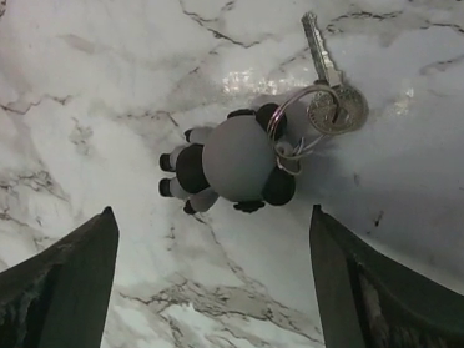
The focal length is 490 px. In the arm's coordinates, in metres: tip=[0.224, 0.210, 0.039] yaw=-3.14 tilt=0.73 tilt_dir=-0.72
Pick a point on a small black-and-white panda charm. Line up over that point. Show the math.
Small black-and-white panda charm: pixel (238, 157)
Spot straight below the gripper: (256, 191)
Offset right in the picture ~ 0.007 m (as if seen from straight overhead; perspective puts the point's pixel left of the landing spot)
Offset up in the picture ~ 0.023 m
Picture right, in the arm's axes = (cos(yaw), sin(yaw)) = (cos(-3.14), sin(-3.14)) = (-1.000, -0.002)
Picture up, in the arm's axes = (-sin(yaw), cos(yaw)) = (0.002, -1.000)
Move = offset right * picture right + offset up * picture up = 0.007 * (-1.000, -0.002) + 0.023 * (0.002, -1.000) = (-0.007, -0.023) m
New position = tip + move = (0.224, 0.210) + (-0.007, -0.023) = (0.217, 0.187) m
Length of the move = sqrt((-0.007)**2 + (-0.023)**2) = 0.024 m
Lined up before the move (within 0.02 m)? 0.024 >= 0.02, so no
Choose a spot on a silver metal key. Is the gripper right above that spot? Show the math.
Silver metal key: pixel (317, 48)
Spot straight below the gripper: (256, 191)
Offset right in the picture ~ 0.019 m
Offset up in the picture ~ 0.051 m
Picture right, in the arm's axes = (cos(yaw), sin(yaw)) = (cos(-3.14), sin(-3.14)) = (-1.000, -0.002)
Picture up, in the arm's axes = (-sin(yaw), cos(yaw)) = (0.002, -1.000)
Move = offset right * picture right + offset up * picture up = 0.019 * (-1.000, -0.002) + 0.051 * (0.002, -1.000) = (-0.019, -0.051) m
New position = tip + move = (0.224, 0.210) + (-0.019, -0.051) = (0.205, 0.159) m
Length of the move = sqrt((-0.019)**2 + (-0.051)**2) = 0.054 m
Lined up (within 0.02 m)? 0.054 >= 0.02, so no
